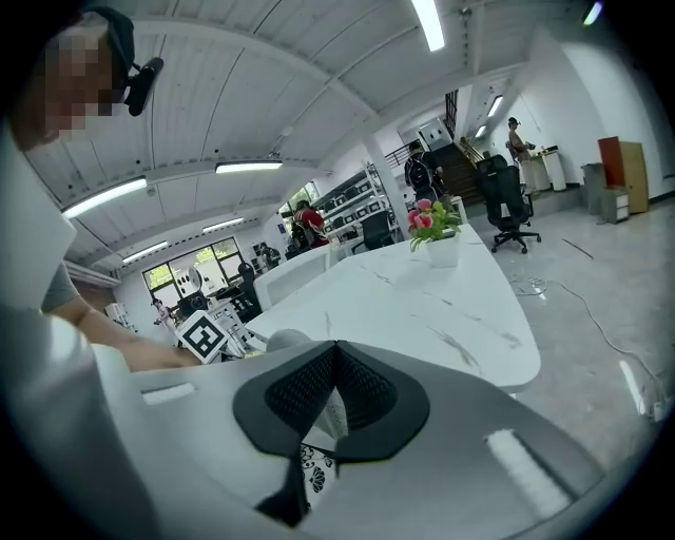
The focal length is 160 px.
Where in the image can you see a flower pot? column 432, row 228
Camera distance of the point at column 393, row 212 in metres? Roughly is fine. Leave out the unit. 3.1
